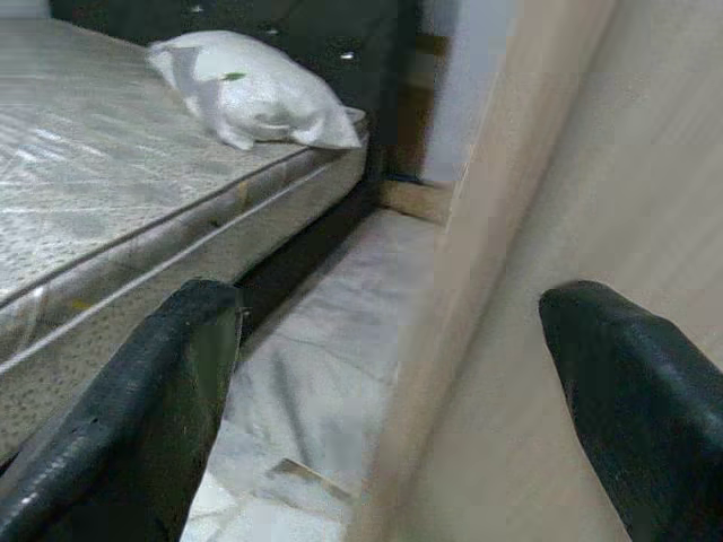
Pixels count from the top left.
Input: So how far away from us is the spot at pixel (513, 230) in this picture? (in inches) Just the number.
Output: 3.9
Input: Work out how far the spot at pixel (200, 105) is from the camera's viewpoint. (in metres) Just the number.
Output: 1.071
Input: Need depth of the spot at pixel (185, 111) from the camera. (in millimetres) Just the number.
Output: 1139
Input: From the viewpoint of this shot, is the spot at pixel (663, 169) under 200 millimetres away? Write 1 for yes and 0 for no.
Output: 1
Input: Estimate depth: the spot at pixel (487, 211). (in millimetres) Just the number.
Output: 99
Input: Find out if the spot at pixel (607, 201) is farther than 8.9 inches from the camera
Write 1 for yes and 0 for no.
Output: 0
